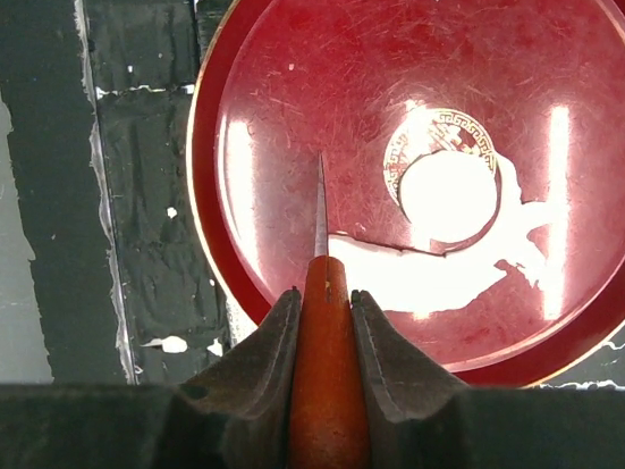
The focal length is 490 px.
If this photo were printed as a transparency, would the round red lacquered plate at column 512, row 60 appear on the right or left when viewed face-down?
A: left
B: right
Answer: A
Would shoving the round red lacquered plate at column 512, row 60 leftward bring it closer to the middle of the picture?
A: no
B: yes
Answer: B
